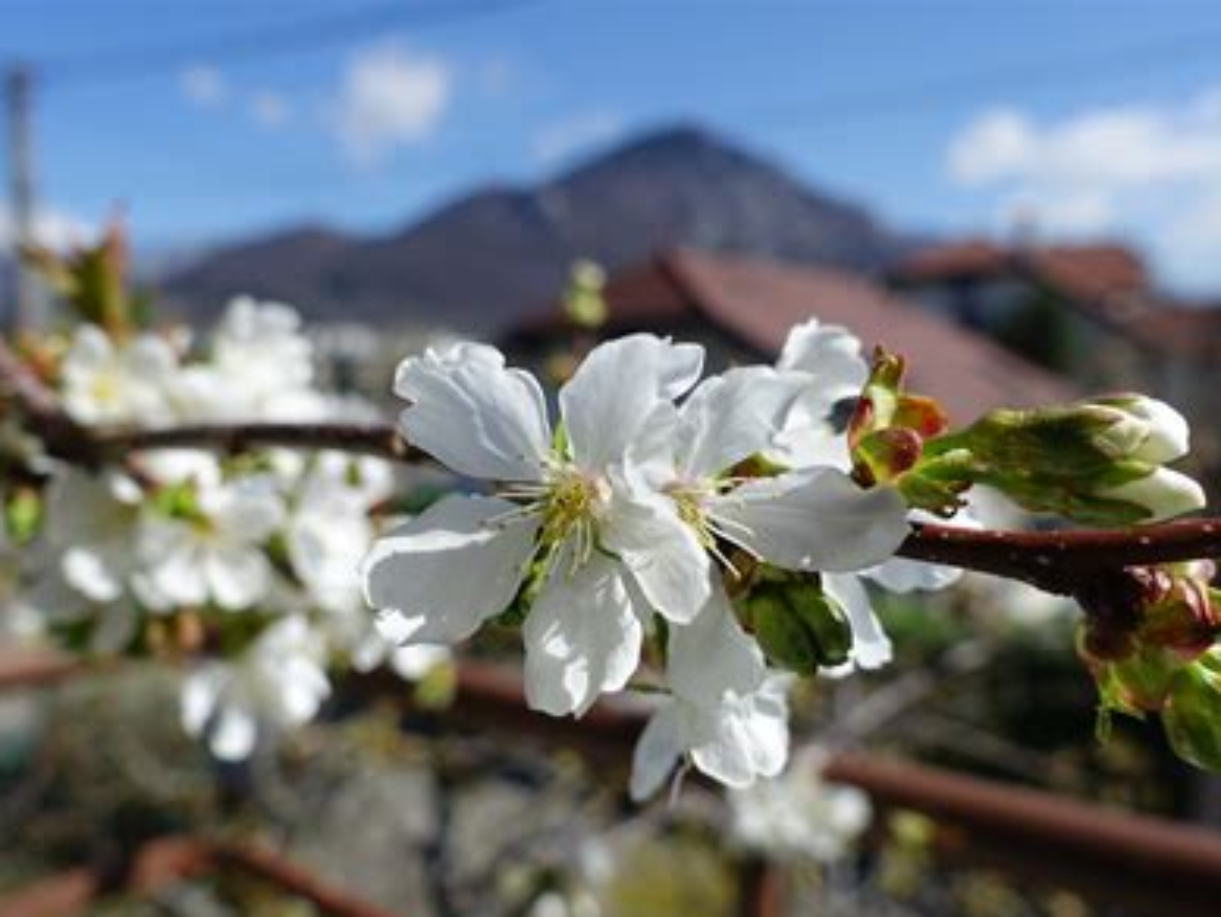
estimated 3D distance, the white cherry blossom at (541,516) to the cherry blossom cluster at (641,532) (inches)	0.6
the white cherry blossom at (541,516) width, estimated (inches)	1.2
the cherry blossom cluster at (641,532) depth value (inches)	6.0
width of the cherry blossom cluster at (641,532) (inches)	2.0
